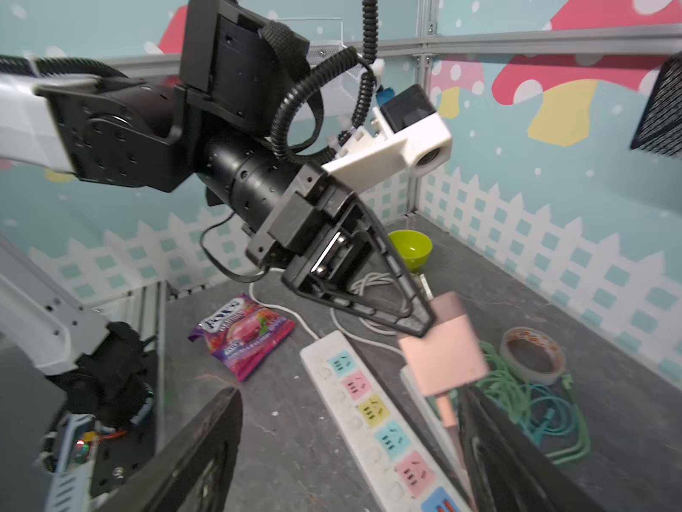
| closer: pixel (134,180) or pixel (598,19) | Pixel (134,180) |
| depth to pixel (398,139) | 187 millimeters |
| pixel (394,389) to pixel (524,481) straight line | 422 millimeters |
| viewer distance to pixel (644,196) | 427 millimeters |
